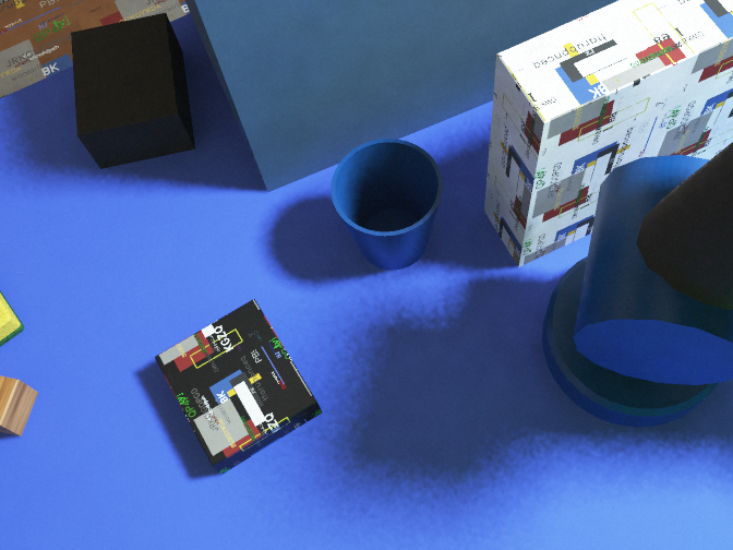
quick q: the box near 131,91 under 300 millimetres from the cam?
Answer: No
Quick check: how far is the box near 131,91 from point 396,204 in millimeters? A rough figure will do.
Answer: 226 millimetres
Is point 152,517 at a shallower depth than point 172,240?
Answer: Yes
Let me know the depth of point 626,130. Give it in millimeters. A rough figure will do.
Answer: Estimated at 518 millimetres.
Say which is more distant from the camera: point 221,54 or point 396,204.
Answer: I think point 396,204.
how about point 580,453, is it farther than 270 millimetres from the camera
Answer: Yes
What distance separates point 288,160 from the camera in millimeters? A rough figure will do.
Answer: Approximately 656 millimetres.
